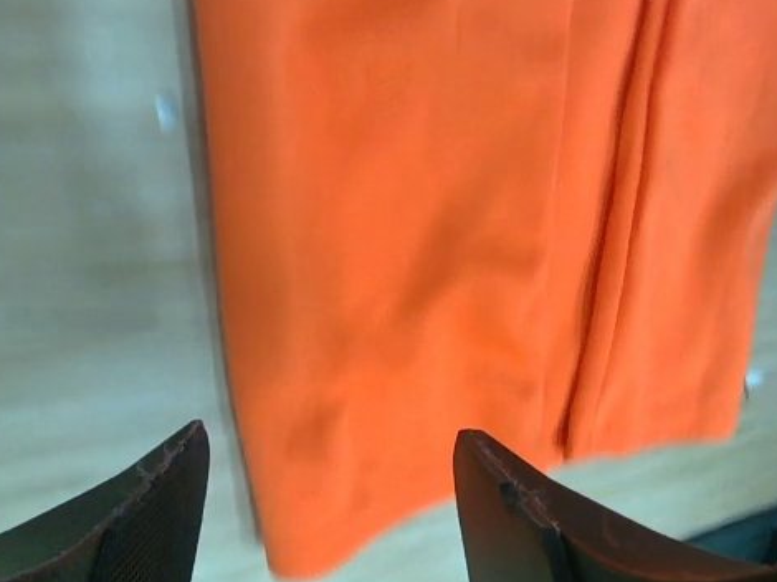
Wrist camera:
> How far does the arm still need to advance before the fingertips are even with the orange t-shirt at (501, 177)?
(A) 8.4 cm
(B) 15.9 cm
(A) 8.4 cm
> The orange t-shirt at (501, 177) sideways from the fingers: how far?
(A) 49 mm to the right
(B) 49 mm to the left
(A) 49 mm to the right
